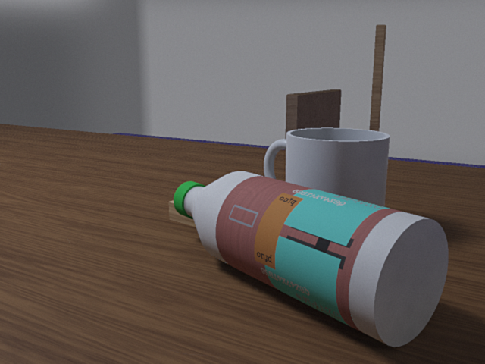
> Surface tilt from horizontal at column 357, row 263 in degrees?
64°.
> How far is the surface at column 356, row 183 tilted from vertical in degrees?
0°.
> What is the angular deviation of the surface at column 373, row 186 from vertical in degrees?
0°.
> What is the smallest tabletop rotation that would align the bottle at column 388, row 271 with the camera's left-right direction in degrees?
51°.
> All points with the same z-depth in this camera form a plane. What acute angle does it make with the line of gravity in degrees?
13°.
